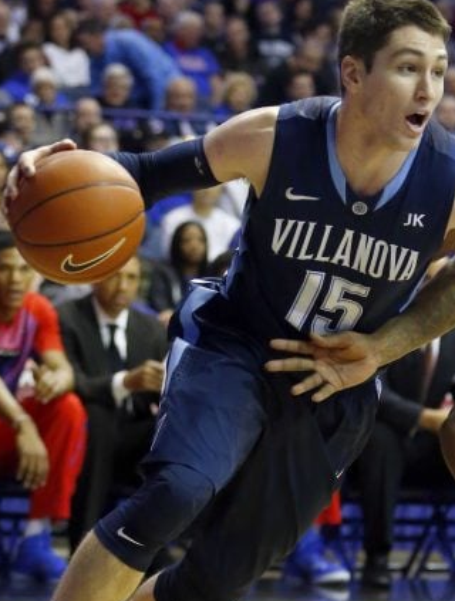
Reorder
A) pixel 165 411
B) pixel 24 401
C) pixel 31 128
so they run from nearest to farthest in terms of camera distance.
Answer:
1. pixel 165 411
2. pixel 24 401
3. pixel 31 128

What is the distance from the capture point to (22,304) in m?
7.97

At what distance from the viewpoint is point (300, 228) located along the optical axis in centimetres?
406

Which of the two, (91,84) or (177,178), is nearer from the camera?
(177,178)

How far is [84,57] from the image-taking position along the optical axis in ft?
42.2

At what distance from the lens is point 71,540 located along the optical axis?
782 cm

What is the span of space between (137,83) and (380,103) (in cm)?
904

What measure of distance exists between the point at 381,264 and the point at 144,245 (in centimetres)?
648

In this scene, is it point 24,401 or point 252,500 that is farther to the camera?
point 24,401

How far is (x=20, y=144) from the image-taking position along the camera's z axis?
10578mm

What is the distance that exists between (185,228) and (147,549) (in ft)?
17.9

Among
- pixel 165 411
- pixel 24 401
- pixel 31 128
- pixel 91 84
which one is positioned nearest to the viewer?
pixel 165 411

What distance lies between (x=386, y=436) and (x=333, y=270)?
13.3ft

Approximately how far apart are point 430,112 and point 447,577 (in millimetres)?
4761

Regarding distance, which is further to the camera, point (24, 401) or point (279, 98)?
point (279, 98)

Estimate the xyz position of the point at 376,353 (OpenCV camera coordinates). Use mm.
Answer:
(320, 114, 4063)

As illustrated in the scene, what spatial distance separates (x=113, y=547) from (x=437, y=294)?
92cm

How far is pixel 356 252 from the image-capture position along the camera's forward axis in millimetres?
4055

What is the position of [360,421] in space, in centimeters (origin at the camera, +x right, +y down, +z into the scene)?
(30, 27, 423)

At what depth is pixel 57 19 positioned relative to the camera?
12847mm

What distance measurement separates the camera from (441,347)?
329 inches

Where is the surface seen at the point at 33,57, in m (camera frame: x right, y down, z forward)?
(-1.26, -1.58, 12.20)

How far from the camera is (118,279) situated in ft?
26.7
